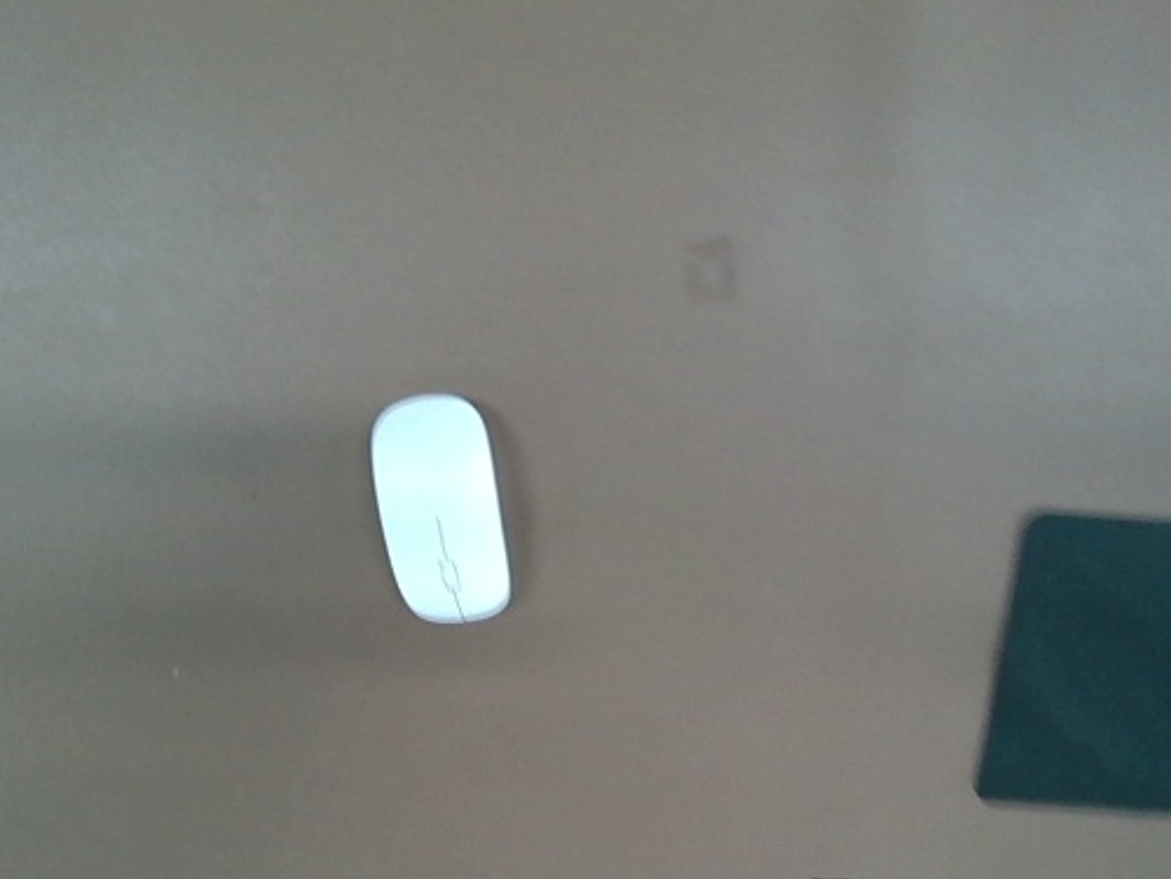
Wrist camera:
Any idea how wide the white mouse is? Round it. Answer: 6 cm
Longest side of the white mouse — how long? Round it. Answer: 12 cm
